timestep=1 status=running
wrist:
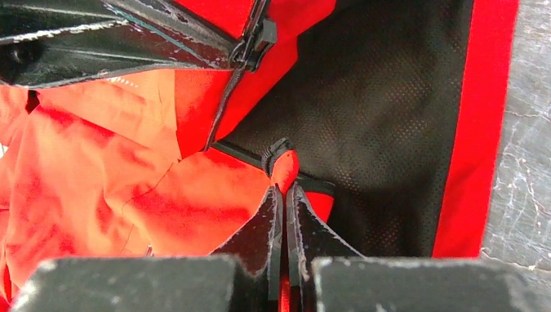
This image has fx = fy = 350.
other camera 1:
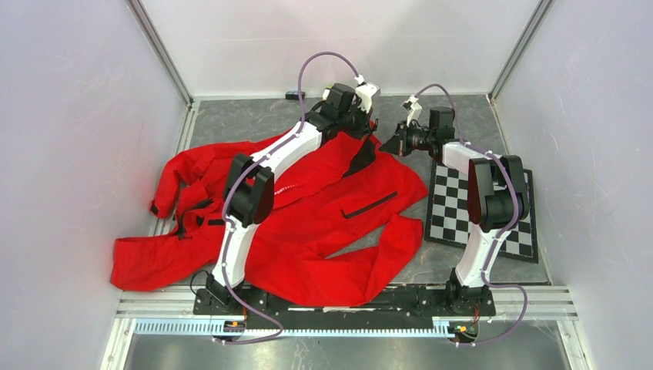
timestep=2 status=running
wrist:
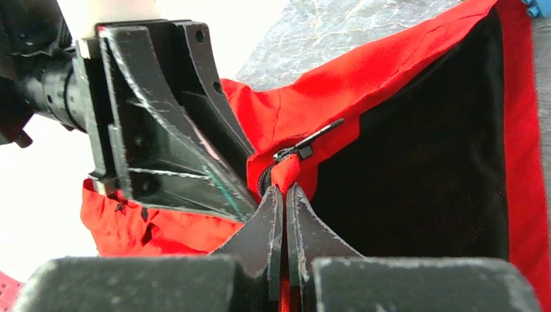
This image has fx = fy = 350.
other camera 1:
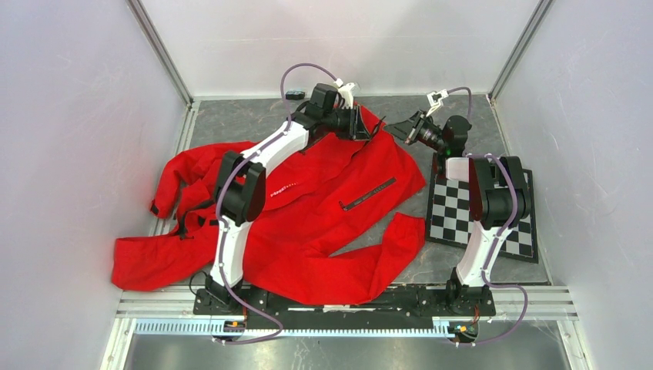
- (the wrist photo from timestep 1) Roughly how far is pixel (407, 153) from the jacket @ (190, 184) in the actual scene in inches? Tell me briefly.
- Measured in 3D, the distance from pixel (407, 153) to the jacket @ (190, 184) is 7.3 inches.
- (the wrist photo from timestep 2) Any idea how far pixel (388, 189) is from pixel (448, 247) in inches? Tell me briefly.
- Pixel (388, 189) and pixel (448, 247) are 3.0 inches apart.
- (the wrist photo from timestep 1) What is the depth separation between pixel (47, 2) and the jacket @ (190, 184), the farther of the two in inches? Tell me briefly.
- Depth-wise, the jacket @ (190, 184) exceeds pixel (47, 2) by 8.1 inches.
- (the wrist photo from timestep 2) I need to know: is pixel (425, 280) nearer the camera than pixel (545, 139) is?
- Yes.
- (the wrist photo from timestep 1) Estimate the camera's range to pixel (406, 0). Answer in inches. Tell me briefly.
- Relative to the camera, pixel (406, 0) sits at a depth of 9.0 inches.
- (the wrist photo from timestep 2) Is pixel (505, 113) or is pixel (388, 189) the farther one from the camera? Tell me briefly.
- Seen from the camera, of pixel (505, 113) and pixel (388, 189) the further one is pixel (388, 189).
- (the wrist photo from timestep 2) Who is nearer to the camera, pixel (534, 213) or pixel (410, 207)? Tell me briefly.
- Between pixel (410, 207) and pixel (534, 213), the nearer to the camera turns out to be pixel (534, 213).
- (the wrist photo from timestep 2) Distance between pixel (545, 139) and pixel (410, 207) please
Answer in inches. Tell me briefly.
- From pixel (545, 139) to pixel (410, 207) it is 4.3 inches.
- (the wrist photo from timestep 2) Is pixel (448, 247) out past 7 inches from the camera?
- Yes.
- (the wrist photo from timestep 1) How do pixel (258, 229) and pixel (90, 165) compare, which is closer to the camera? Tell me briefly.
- Looking at pixel (258, 229) and pixel (90, 165), what sits nearer the lens is pixel (258, 229).
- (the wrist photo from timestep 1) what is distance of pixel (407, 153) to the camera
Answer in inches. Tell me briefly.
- The z-distance from the camera to pixel (407, 153) is 8.3 inches.
